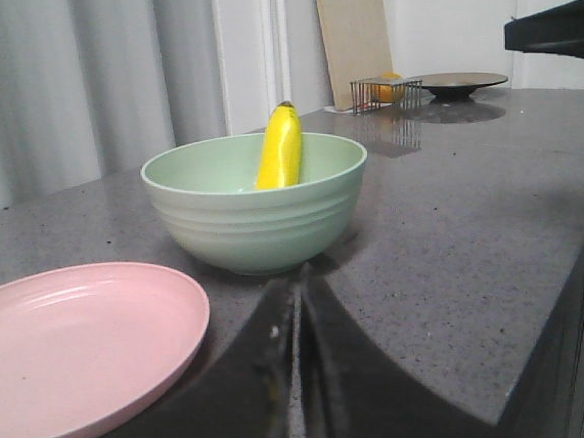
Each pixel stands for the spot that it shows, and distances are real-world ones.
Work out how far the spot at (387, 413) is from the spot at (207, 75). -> 905 millimetres
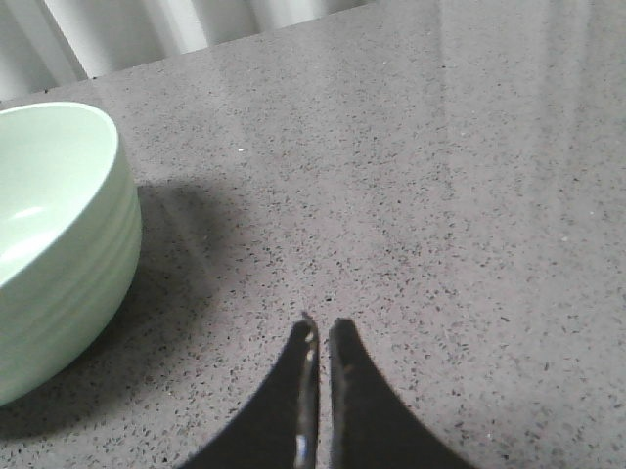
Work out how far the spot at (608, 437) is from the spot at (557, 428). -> 18 millimetres
